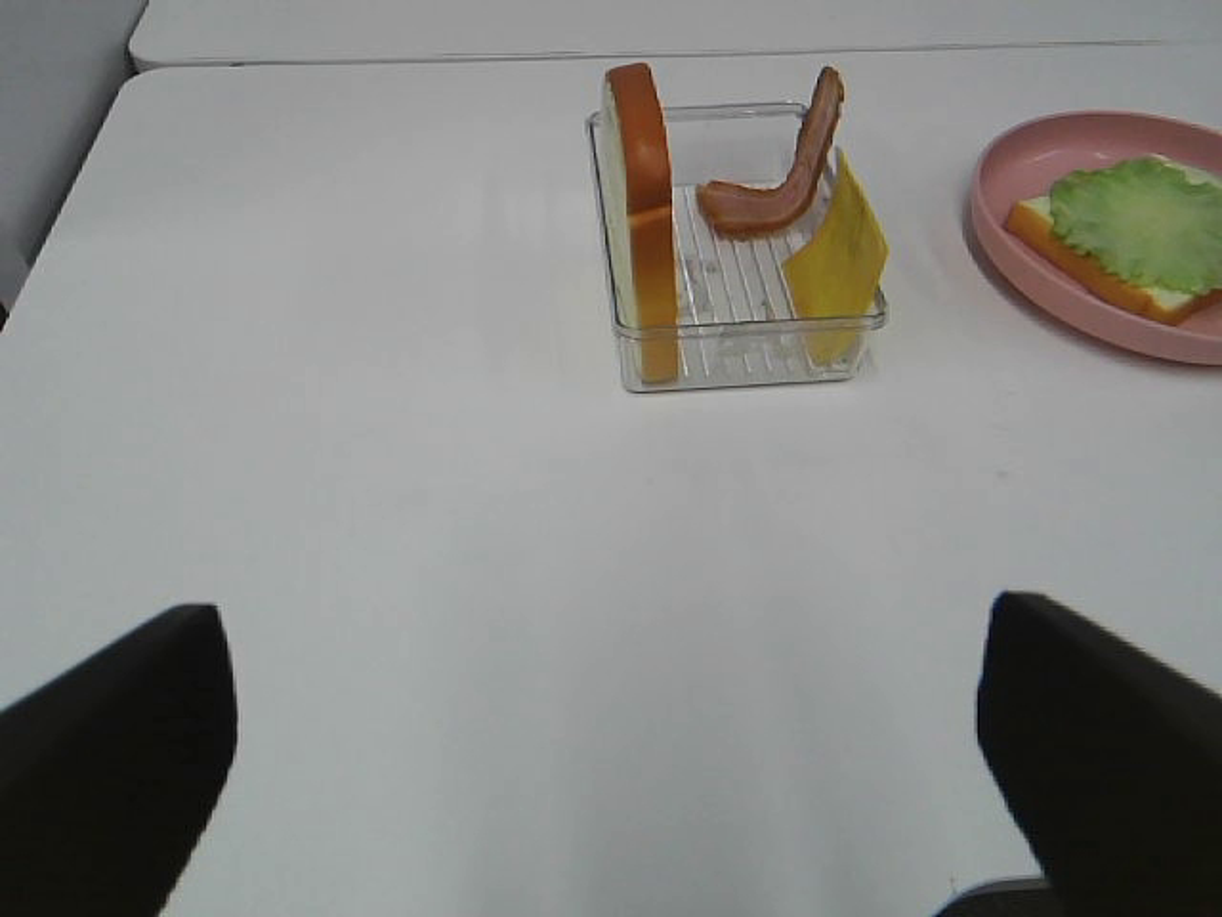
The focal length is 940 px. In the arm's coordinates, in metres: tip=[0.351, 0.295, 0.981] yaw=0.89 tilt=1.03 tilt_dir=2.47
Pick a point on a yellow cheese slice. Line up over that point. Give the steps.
Yellow cheese slice: pixel (833, 272)
Spot straight below the gripper: below the picture
Offset right in the picture: about 0.123 m
Offset up in the picture: about 0.320 m
Picture right, in the arm's axes = (cos(yaw), sin(yaw)) = (cos(0.89), sin(0.89)) = (0.629, 0.777)
Picture up, in the arm's axes = (-sin(yaw), cos(yaw)) = (-0.777, 0.629)
Move = offset right * picture right + offset up * picture up = 0.123 * (0.629, 0.777) + 0.320 * (-0.777, 0.629) = (-0.171, 0.297) m
New position = tip + move = (0.351, 0.295) + (-0.171, 0.297) = (0.180, 0.592) m
Length of the move = sqrt((-0.171)^2 + 0.297^2) = 0.343 m
Lined up before the move (within 0.02 m)? 0.343 >= 0.02, so no
